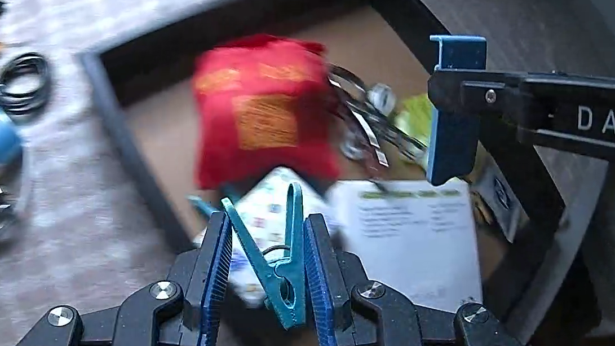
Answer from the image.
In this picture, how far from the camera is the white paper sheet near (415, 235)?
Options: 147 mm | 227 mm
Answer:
227 mm
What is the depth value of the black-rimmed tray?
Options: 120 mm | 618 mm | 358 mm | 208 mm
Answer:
208 mm
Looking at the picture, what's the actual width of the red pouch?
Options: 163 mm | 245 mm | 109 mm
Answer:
109 mm
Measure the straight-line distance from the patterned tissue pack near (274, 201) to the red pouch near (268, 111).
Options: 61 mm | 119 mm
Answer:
61 mm
